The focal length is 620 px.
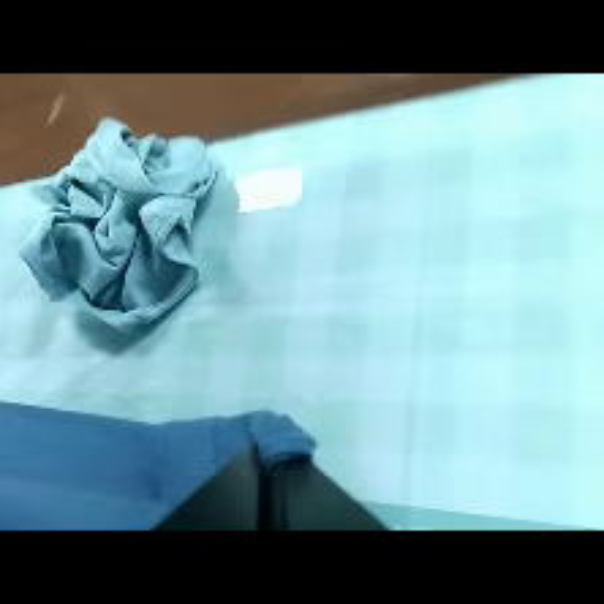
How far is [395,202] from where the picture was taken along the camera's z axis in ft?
1.91

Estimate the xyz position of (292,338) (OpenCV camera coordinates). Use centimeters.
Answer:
(-0.9, 3.4, 57.0)

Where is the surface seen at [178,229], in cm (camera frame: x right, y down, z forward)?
(-12.7, -7.4, 63.6)

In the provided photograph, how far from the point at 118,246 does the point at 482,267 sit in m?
0.35

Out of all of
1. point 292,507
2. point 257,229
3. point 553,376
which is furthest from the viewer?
point 257,229

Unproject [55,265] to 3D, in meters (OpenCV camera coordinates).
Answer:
(-0.255, -0.038, 0.634)

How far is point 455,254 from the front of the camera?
1.756 feet

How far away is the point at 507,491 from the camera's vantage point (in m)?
0.44

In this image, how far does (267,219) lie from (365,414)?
23.3 centimetres

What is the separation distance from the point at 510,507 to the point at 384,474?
93 millimetres

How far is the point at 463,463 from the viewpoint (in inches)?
18.19

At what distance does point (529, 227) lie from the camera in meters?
0.52

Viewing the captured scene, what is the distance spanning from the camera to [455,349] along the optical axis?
50.1 centimetres

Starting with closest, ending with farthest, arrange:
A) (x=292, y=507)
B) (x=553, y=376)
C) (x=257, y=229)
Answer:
(x=292, y=507), (x=553, y=376), (x=257, y=229)

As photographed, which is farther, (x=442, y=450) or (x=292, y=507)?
(x=442, y=450)

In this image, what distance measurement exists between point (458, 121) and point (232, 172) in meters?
0.24

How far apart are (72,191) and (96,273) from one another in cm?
8.9

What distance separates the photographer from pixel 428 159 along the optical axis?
23.02 inches

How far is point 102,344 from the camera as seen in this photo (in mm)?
669

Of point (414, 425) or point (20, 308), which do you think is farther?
point (20, 308)

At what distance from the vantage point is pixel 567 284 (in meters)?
0.49

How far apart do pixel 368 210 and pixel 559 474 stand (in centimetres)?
28.0

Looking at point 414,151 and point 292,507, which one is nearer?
point 292,507
